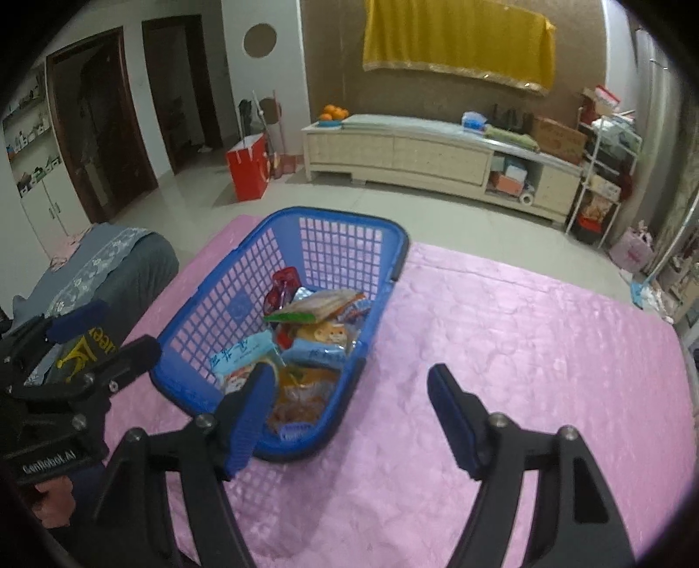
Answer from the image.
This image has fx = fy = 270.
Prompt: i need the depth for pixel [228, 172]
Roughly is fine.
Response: 7 feet

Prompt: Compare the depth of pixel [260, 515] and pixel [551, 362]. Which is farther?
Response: Pixel [551, 362]

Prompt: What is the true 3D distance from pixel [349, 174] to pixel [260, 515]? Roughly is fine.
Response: 6 feet

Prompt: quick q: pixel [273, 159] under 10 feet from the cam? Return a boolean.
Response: True

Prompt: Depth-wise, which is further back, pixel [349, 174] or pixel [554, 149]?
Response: Pixel [349, 174]

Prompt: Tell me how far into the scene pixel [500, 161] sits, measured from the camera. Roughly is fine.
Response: 4 feet

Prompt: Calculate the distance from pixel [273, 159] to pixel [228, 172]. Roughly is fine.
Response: 2 feet

